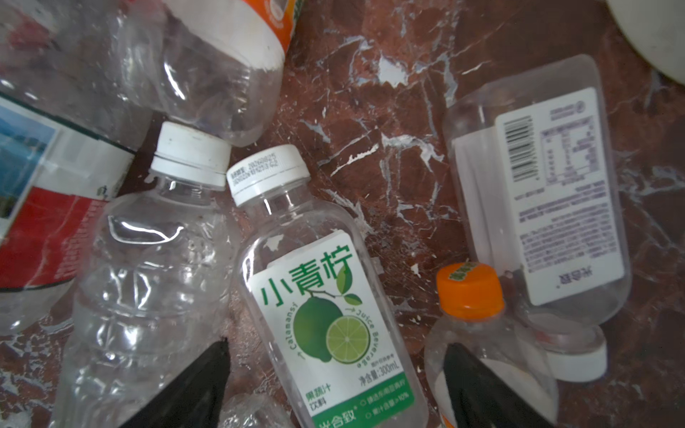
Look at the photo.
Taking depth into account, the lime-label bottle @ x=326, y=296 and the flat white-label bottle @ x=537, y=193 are 11.6 centimeters apart.
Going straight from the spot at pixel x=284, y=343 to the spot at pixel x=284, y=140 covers 10.7 centimeters.
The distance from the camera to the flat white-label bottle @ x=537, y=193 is 12.1 centimeters.
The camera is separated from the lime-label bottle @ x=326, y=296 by 11.7 centimeters.
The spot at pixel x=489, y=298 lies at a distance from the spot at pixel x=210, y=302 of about 13.4 centimeters.
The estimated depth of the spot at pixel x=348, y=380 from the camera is 12.1 centimeters.
